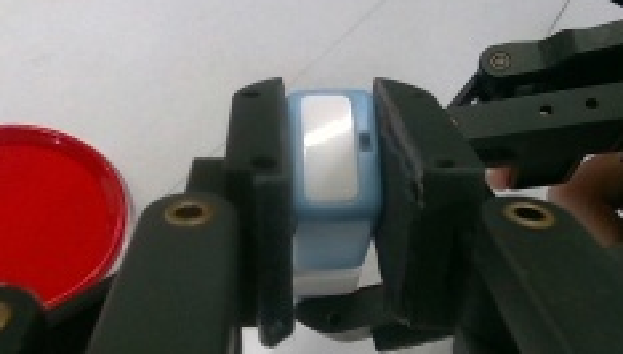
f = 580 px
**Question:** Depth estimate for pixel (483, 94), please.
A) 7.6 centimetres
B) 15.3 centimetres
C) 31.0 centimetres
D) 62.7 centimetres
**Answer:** B) 15.3 centimetres

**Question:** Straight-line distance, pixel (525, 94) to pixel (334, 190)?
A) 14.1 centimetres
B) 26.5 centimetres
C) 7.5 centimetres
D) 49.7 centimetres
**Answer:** C) 7.5 centimetres

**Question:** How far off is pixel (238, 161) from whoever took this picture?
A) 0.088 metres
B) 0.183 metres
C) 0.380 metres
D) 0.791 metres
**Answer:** A) 0.088 metres

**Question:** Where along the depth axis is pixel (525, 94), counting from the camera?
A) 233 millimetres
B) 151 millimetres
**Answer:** B) 151 millimetres

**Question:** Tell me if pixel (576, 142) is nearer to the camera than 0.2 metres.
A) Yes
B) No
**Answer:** A) Yes

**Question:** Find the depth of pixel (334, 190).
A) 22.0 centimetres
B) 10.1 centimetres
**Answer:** B) 10.1 centimetres

